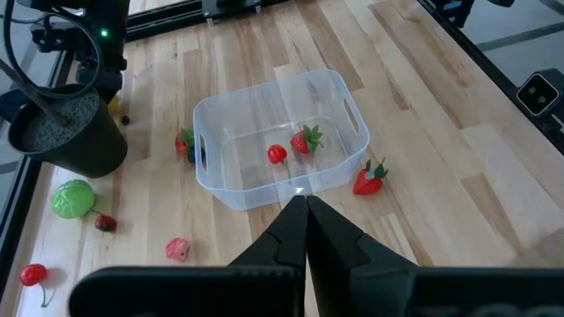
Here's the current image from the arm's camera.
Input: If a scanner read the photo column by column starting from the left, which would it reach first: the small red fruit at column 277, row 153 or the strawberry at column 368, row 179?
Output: the small red fruit
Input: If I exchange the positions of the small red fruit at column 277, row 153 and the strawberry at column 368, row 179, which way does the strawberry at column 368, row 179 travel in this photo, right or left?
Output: left
